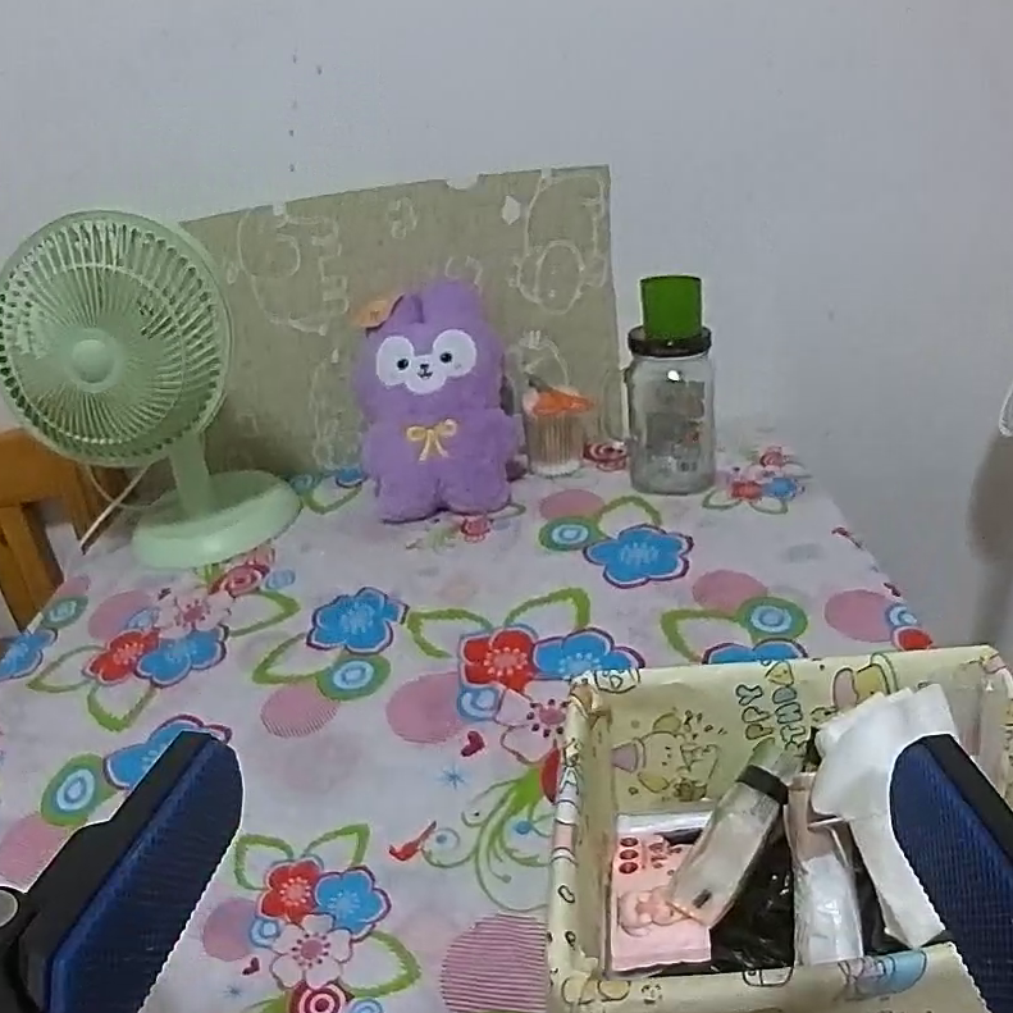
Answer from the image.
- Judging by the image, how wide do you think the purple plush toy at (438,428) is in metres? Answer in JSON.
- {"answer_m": 0.129}
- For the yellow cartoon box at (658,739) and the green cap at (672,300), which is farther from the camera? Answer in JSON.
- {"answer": "green cap"}
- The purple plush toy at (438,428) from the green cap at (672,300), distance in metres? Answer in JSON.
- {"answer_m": 0.225}
